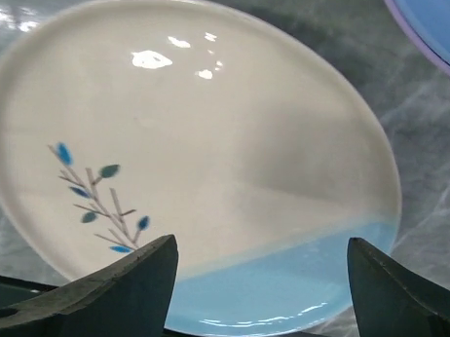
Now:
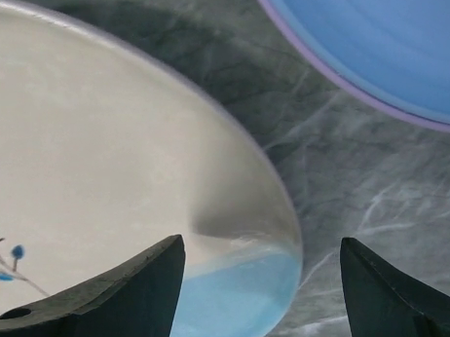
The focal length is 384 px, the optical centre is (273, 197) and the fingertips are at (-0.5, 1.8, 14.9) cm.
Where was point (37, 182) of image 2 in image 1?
[178, 156]
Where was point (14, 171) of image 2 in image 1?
[161, 146]
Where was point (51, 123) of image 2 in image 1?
[204, 102]
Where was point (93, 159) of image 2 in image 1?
[230, 134]
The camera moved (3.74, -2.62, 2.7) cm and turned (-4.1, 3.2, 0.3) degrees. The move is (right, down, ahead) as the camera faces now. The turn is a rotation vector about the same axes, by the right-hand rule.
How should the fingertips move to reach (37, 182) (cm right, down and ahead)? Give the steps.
In image 1: (178, 156)
Lens distortion: small
Without the rotation = (178, 156) rotated by (4.1, -3.2, -0.3) degrees = (153, 128)
Parallax in x = 153 - 37 = 116 px
Pixels from centre = 153 - 273 = -120 px
Depth = (focal length * move right - pixels from centre * move ahead) / parallax = (384 * 3.74 - (-120) * 2.7) / 116 = (1436.16 - (-324)) / 116 = 1760.16 / 116 = 15.2 cm
Right of the camera = (x - centre x) * depth / focal length = (37 - 273) * 15.2 / 384 = -9.3 cm
Down from the camera = (y - centre y) * depth / focal length = (182 - 197) * 15.2 / 384 = -0.6 cm
From the fingertips = (right, down, depth) - fingertips = (-9.3, -0.6, 15.2) - (-0.5, 1.8, 14.9) = (-8.8, -2.4, 0.3) cm
Between the fingers? no
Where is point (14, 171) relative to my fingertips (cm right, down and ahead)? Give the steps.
In image 1: (161, 146)
Lens distortion: small
Without the rotation = (161, 146) rotated by (4.1, -3.2, -0.3) degrees = (135, 117)
Parallax in x = 135 - 14 = 121 px
Pixels from centre = 135 - 273 = -138 px
Depth = (focal length * move right - pixels from centre * move ahead) / parallax = (384 * 3.74 - (-138) * 2.7) / 121 = (1436.16 - (-372.6)) / 121 = 1808.76 / 121 = 14.9 cm
Right of the camera ≈ -10.2 cm
Down from the camera ≈ -1.0 cm
From the fingertips = (right, down, depth) - fingertips = (-10.2, -1.0, 14.9) - (-0.5, 1.8, 14.9) = (-9.7, -2.8, 0.0) cm
Between the fingers? no
